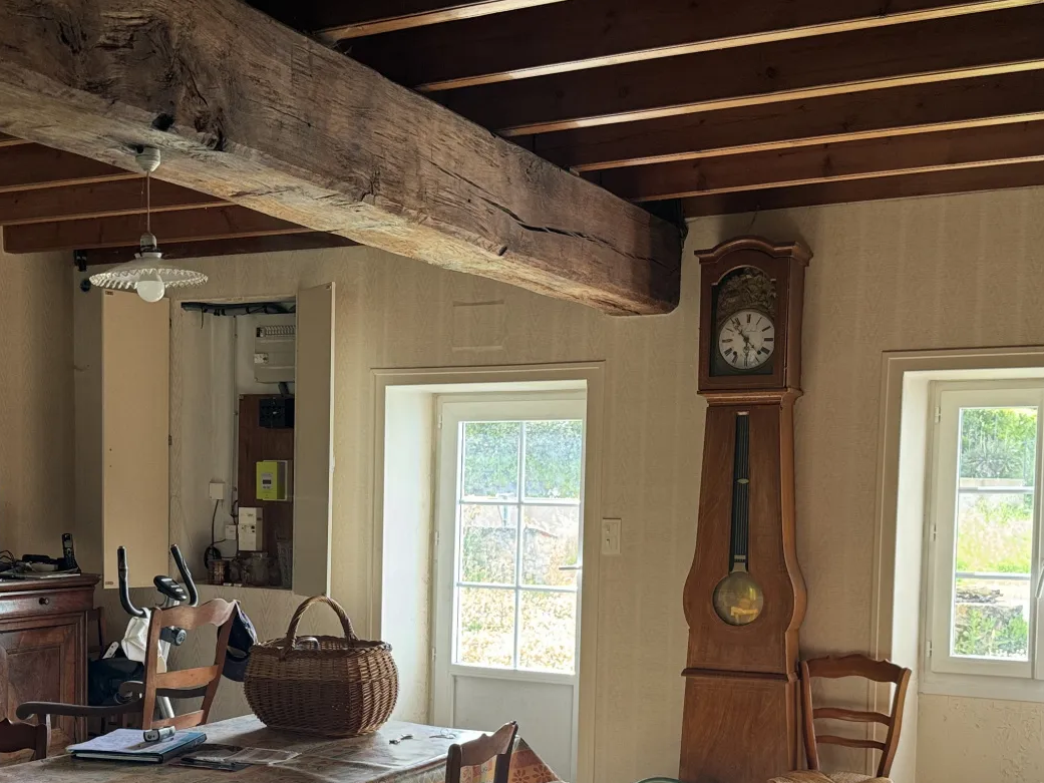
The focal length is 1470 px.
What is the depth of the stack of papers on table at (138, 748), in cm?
386.1
